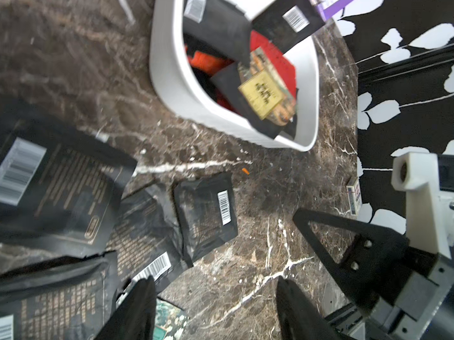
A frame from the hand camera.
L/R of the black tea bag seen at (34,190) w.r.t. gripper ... Left.
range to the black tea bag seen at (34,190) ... 0.136 m.
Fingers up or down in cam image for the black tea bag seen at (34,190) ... Up.
